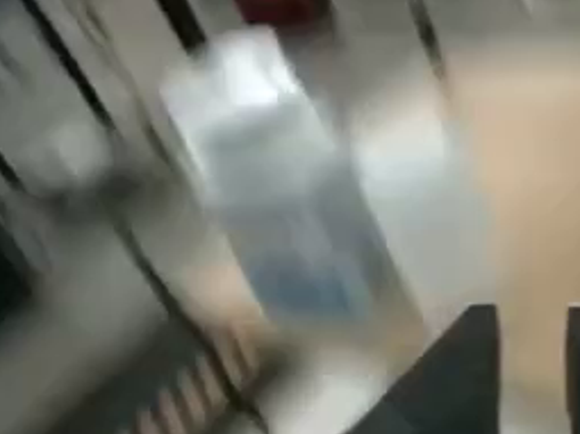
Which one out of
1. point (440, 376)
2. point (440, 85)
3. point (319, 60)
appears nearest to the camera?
point (440, 376)

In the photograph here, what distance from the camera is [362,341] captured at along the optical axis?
0.834 feet

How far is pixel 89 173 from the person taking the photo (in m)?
3.302

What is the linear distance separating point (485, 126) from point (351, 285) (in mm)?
142

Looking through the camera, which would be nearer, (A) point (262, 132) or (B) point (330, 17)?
(A) point (262, 132)

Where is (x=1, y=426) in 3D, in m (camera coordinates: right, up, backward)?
(-0.766, -0.575, -2.260)

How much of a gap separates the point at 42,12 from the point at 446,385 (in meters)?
3.406

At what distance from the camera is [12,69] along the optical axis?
3.534m

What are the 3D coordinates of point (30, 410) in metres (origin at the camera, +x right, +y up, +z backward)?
(-0.692, -0.535, -2.260)

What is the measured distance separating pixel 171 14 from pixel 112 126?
24.07 inches

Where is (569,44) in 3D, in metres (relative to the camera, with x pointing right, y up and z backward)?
(0.191, 0.120, -0.479)

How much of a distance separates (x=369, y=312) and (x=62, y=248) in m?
2.942

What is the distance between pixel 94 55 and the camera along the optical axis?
337.9cm

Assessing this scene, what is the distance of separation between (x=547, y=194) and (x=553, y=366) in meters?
0.092

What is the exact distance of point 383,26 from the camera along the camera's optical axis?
11.959 feet

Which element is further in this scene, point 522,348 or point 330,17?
point 330,17

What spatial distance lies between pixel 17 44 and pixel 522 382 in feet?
11.722

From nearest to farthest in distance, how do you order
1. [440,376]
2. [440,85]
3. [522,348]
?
[440,376] → [522,348] → [440,85]

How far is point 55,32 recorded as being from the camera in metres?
3.285

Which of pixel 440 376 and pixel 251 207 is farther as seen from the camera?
pixel 251 207

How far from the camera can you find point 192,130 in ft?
0.740

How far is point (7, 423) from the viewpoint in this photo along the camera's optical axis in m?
2.254

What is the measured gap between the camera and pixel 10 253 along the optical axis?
2679 mm
